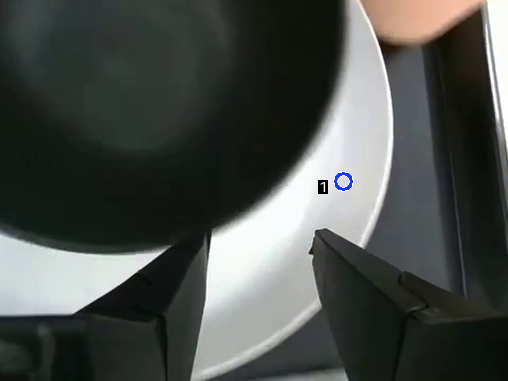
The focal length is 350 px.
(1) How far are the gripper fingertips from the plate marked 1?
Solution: 8.0 cm
